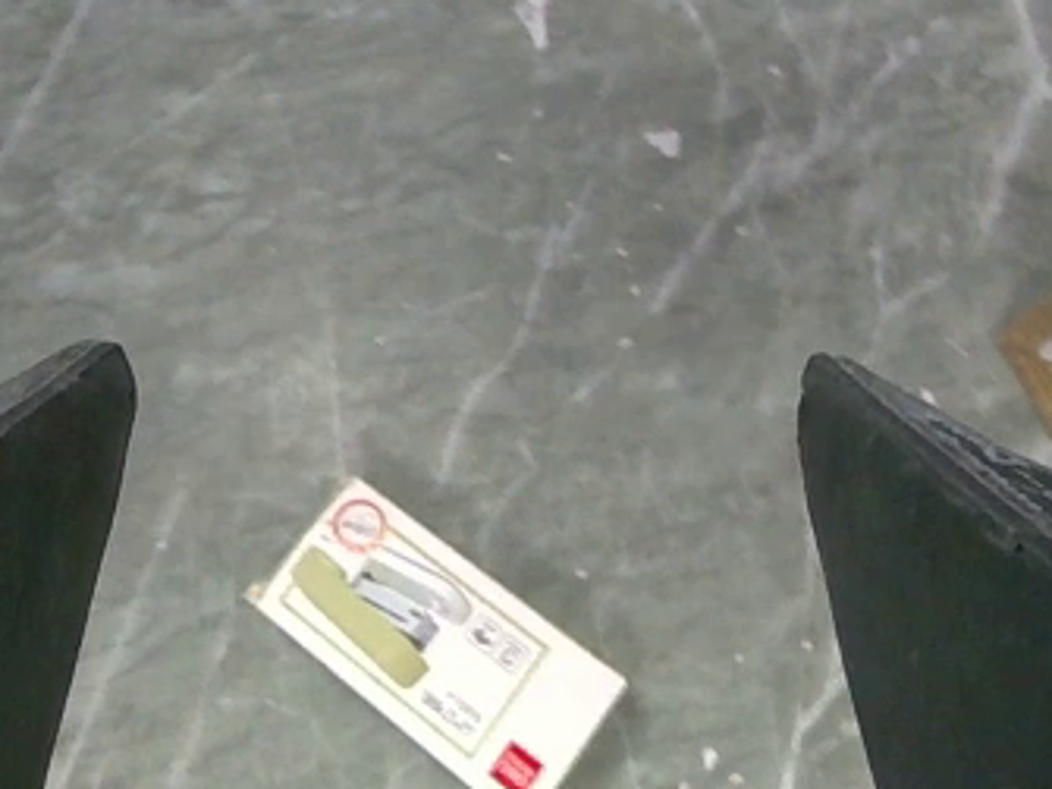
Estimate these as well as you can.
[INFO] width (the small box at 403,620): 2.1 inches
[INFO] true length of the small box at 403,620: 4.3 inches
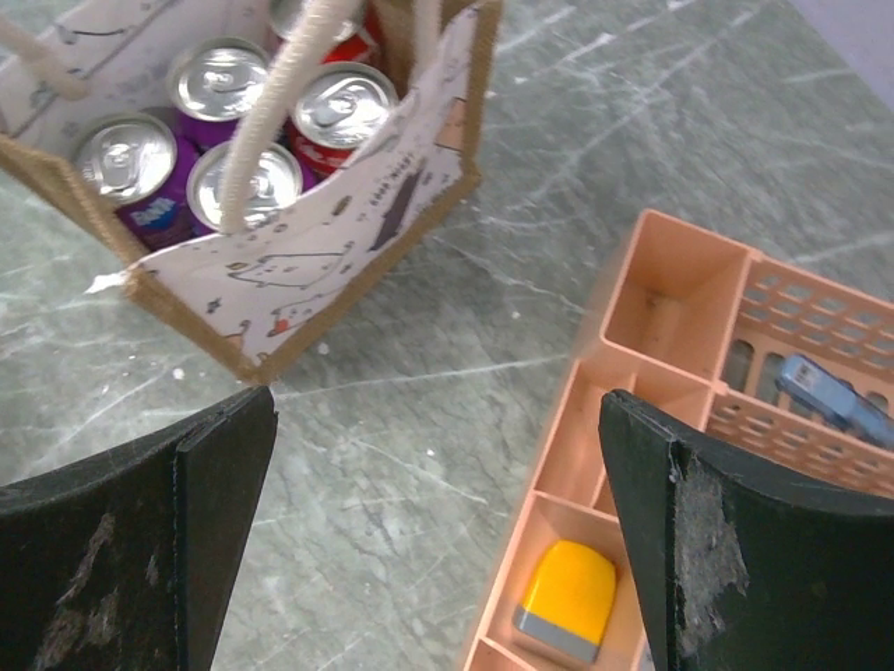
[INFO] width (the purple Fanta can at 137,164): 2.6 inches
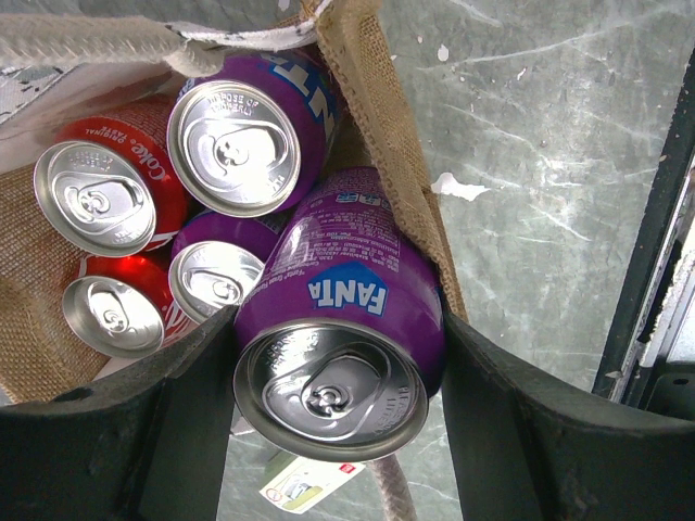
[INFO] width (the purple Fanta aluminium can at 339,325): 2.3 inches
